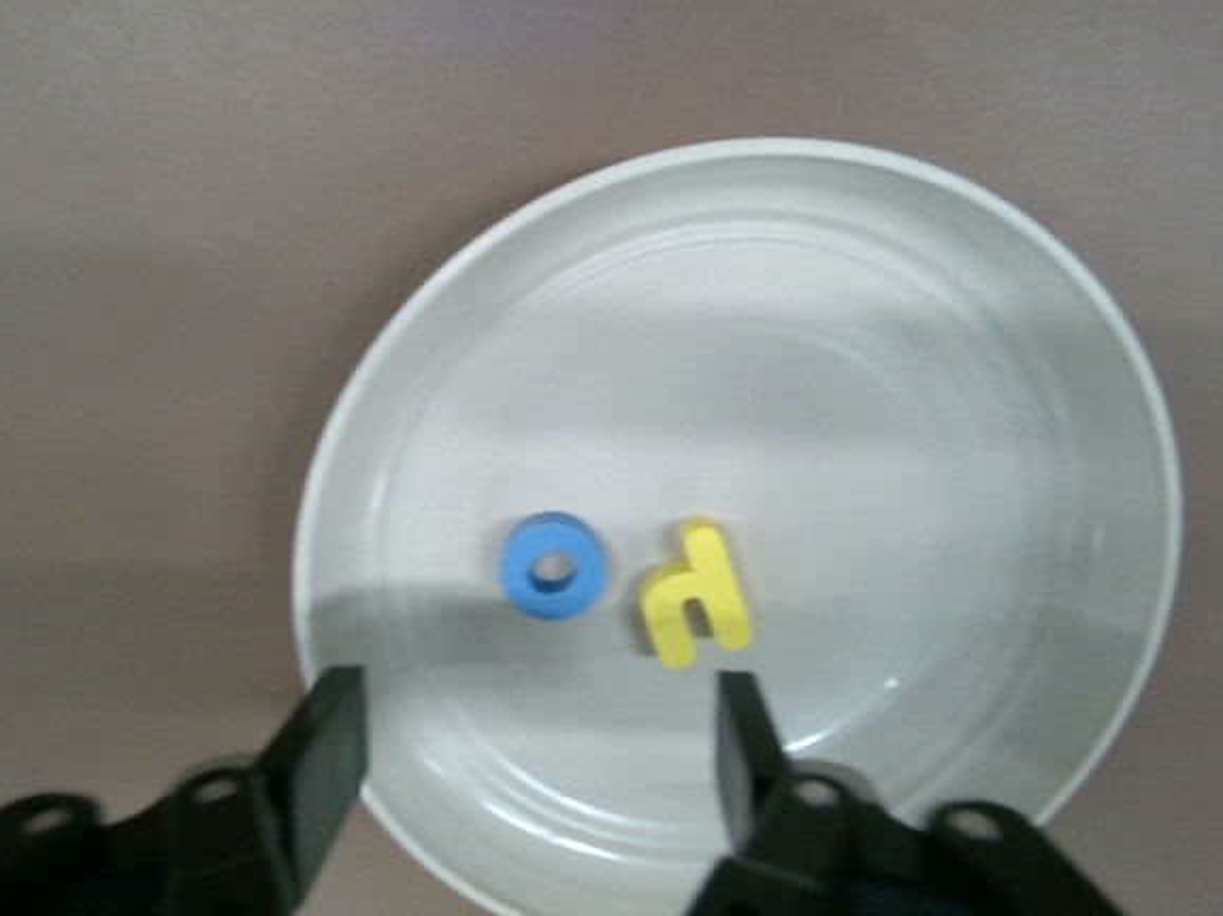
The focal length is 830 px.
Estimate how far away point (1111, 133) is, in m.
0.188
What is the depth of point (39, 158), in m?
0.173
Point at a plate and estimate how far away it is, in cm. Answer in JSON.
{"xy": [938, 322], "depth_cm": 18.8}
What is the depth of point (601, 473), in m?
0.196
